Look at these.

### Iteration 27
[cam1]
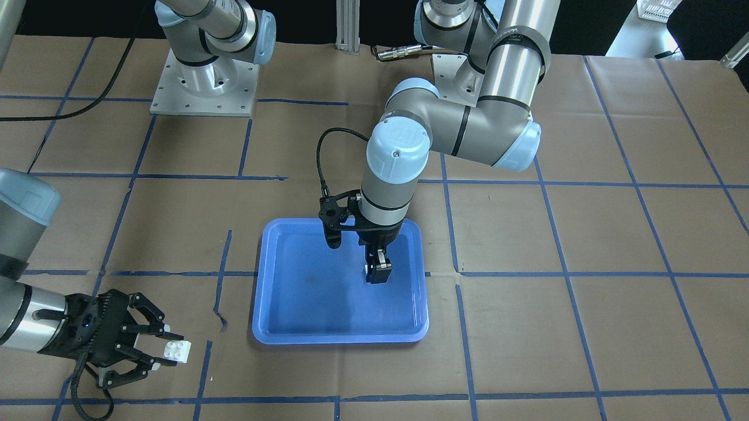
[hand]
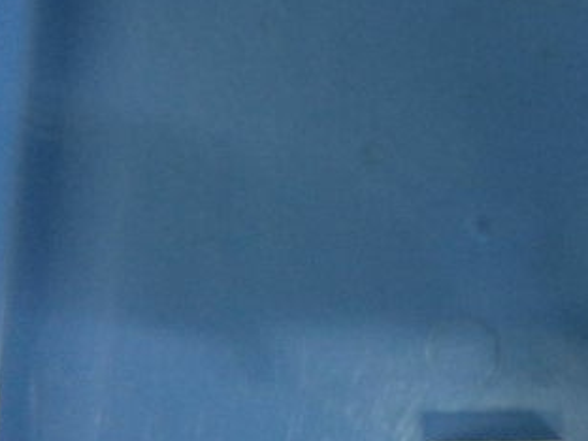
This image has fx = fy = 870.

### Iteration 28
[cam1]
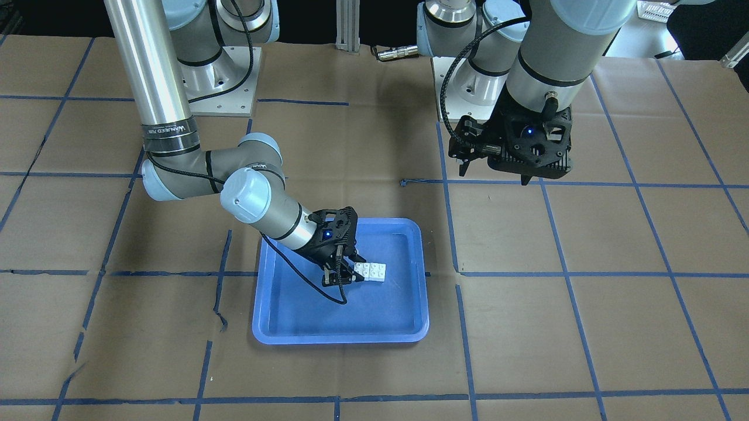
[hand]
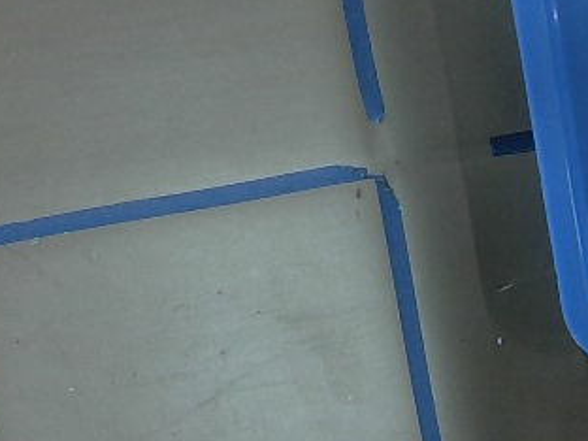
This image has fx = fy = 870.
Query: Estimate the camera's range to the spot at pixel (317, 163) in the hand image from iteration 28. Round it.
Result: 45 centimeters.
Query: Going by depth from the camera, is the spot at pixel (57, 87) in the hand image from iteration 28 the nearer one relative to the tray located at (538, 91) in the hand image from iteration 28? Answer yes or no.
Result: no
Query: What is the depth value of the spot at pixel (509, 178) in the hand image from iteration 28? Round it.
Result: Maybe 44 centimeters.
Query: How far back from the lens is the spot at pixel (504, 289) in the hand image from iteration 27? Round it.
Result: Somewhere near 20 centimeters.
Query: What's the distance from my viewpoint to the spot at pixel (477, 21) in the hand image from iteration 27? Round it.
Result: 19 centimeters or so.
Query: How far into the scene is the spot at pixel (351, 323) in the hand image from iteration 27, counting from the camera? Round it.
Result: About 21 centimeters from the camera.
